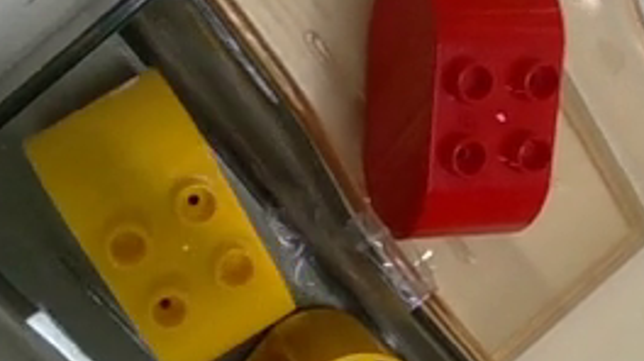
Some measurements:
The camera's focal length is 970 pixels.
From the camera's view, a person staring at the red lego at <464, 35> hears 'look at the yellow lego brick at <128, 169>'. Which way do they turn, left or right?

left

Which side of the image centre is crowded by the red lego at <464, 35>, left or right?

right

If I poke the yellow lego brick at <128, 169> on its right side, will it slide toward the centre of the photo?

no

